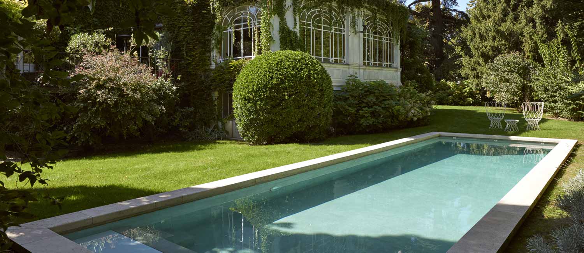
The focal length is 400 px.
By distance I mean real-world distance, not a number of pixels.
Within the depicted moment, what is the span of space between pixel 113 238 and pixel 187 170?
3.45 metres

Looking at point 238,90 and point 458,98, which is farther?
point 458,98

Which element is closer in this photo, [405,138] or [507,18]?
[405,138]

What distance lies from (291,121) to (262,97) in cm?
106

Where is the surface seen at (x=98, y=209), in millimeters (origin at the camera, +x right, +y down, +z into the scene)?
(-2389, 1022, 5000)

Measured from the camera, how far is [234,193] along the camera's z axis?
20.9 ft

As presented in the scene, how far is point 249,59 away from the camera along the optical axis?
43.2 ft

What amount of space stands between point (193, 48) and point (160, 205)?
32.3ft

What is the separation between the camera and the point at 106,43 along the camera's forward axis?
39.4 ft

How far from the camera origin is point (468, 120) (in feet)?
55.0

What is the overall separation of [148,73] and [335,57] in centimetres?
680

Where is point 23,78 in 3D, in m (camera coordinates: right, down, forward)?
(-1.41, -0.25, 2.13)

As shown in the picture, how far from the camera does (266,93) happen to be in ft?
36.3

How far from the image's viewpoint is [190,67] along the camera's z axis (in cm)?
1437

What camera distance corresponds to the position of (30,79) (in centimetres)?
1129

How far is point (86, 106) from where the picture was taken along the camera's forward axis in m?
10.3

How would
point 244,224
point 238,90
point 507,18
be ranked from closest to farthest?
1. point 244,224
2. point 238,90
3. point 507,18

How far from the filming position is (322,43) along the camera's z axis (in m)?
14.4

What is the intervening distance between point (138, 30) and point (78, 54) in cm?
1117

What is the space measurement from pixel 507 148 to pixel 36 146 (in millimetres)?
12224

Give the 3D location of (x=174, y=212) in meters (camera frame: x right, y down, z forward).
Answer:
(-1.59, 1.16, 5.45)

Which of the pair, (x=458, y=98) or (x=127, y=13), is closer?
(x=127, y=13)

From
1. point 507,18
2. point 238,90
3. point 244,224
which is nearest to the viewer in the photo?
point 244,224
